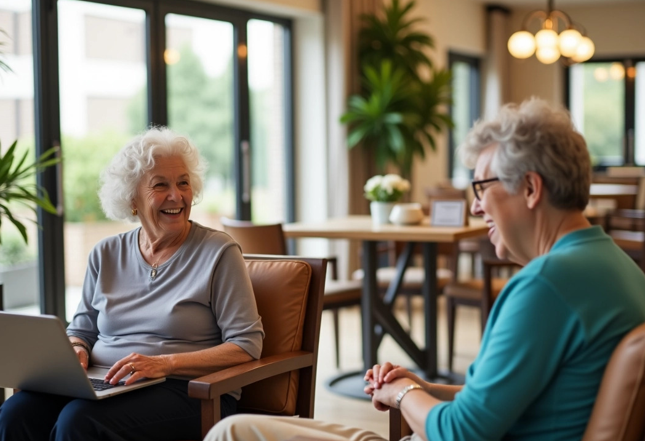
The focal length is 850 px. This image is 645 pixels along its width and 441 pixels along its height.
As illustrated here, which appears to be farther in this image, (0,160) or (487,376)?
(0,160)

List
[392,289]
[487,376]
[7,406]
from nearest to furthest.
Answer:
1. [487,376]
2. [7,406]
3. [392,289]

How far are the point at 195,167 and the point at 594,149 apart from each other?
8.49 m

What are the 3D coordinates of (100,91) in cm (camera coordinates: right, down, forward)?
(-140, -81, 531)

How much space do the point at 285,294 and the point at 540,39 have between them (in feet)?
15.0

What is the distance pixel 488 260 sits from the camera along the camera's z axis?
4.16 metres

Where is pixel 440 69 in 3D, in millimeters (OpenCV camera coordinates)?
(1102, -1403, 7857)

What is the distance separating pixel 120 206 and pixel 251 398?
2.32 ft

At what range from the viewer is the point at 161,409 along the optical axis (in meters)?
2.19

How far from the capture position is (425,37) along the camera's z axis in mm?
7068

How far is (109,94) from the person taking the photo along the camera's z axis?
541 centimetres

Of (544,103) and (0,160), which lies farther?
(0,160)

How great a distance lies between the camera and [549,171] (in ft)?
5.15

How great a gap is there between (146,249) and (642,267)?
4.59 meters

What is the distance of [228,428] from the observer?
1.79m

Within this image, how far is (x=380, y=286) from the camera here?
4.93 meters

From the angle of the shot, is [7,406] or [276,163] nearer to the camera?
[7,406]

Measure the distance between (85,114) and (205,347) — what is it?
3232 millimetres

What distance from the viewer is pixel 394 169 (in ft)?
24.8

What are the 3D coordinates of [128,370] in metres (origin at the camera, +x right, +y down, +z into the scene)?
(-0.50, 0.39, 2.18)

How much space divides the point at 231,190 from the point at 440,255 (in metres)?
1.77

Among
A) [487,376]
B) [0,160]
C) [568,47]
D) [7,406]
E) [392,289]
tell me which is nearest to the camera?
[487,376]

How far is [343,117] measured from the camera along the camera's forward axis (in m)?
6.71
